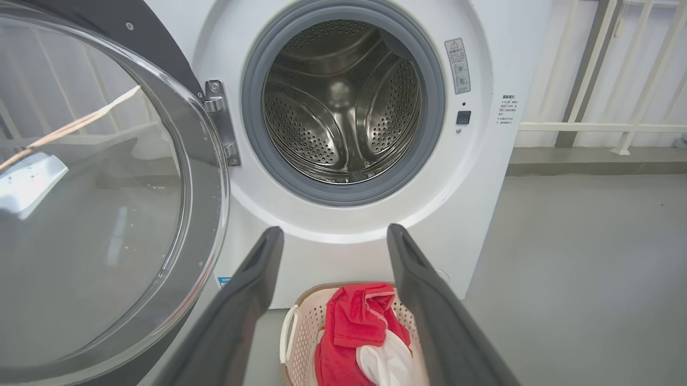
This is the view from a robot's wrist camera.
Distance from the spot at pixel (x=609, y=101) to the spot at pixel (x=579, y=333)?
A: 92 centimeters
B: 131 centimeters
Answer: B
is the spot at pixel (x=552, y=139) more distant from the lens than the spot at pixel (x=323, y=369)
A: Yes
B: No
Answer: A
Need to know the nearer one: the spot at pixel (x=609, y=101) or the spot at pixel (x=435, y=253).
A: the spot at pixel (x=435, y=253)
B: the spot at pixel (x=609, y=101)
Answer: A
what is distance of the spot at pixel (x=579, y=333) to the camera
A: 92 centimeters
B: 131 centimeters
C: 65 centimeters
Answer: C
